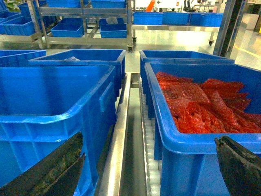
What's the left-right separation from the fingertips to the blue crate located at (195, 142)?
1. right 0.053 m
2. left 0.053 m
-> 1
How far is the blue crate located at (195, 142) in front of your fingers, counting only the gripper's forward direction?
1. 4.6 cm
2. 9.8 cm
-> 1
